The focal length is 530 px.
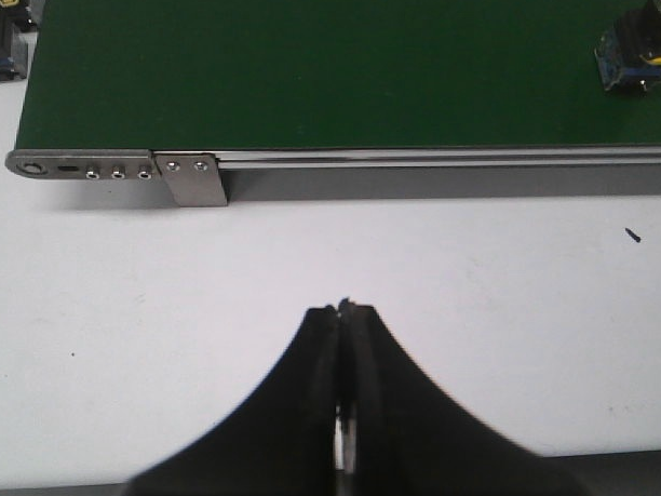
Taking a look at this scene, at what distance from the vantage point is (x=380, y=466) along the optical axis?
69 millimetres

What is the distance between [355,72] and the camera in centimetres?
32.0

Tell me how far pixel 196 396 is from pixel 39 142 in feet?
0.551

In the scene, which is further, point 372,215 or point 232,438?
point 372,215

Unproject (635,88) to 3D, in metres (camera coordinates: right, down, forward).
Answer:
(0.189, -0.099, 0.324)

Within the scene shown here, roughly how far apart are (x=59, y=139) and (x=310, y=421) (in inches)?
10.92

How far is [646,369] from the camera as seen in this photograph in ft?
1.101

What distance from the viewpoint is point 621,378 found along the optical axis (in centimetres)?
33.3

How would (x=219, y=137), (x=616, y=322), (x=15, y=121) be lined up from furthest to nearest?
1. (x=15, y=121)
2. (x=616, y=322)
3. (x=219, y=137)

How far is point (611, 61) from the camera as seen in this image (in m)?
0.316

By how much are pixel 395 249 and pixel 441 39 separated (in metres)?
0.138

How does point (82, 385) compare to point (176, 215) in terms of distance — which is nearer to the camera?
point (82, 385)

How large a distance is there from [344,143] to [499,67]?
11.3 cm

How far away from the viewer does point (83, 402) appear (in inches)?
12.36

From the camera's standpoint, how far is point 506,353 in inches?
13.18

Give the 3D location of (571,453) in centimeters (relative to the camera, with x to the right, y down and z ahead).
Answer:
(14.1, 12.0, 31.7)

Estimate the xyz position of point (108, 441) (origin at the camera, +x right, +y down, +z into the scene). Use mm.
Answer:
(-125, 108, 308)

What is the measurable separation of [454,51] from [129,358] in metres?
0.274

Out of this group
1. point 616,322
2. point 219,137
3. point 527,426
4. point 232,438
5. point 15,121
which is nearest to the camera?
point 232,438

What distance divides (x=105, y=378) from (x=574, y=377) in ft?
0.926

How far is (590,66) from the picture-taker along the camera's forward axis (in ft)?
1.078

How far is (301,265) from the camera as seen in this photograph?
0.349 meters

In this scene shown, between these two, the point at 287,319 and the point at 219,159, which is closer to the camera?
the point at 219,159
